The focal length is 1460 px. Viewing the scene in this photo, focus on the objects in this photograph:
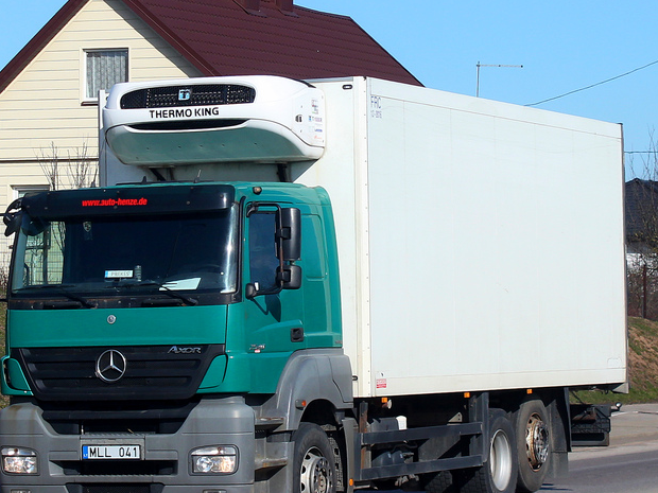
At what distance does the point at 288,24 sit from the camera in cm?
3855

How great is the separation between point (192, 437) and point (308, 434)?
3.47 feet

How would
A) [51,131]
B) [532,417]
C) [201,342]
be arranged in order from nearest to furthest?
[201,342] → [532,417] → [51,131]

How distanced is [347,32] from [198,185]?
100 ft

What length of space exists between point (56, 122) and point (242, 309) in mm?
24015

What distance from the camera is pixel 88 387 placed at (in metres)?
10.9

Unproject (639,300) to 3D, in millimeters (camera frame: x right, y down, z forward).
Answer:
(9030, 1564, 43586)

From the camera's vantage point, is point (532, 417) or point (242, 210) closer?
point (242, 210)

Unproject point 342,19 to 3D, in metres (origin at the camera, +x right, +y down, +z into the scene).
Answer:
(0.39, -6.59, 42.39)

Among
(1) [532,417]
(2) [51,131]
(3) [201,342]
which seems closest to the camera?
(3) [201,342]

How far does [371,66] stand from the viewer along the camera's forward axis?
129ft

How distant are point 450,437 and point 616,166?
4324 mm

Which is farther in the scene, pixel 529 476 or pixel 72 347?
pixel 529 476

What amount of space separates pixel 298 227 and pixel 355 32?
31246 millimetres

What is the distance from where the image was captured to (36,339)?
11.0 meters

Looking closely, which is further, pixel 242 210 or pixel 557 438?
pixel 557 438

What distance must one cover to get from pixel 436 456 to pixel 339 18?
3009 centimetres

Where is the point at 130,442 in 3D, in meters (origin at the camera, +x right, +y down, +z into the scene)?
(-1.47, 1.45, 10.80)

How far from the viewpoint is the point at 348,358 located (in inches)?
469

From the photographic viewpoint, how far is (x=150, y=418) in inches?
425

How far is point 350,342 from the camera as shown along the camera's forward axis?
39.1 ft

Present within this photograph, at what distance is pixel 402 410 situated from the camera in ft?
43.0

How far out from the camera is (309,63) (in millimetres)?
36944
